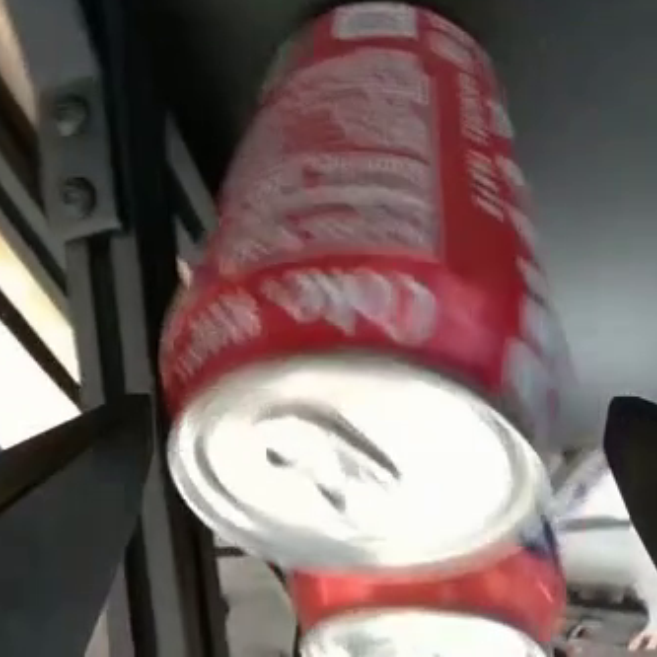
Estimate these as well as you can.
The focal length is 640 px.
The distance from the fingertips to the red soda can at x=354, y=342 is 30 millimeters.
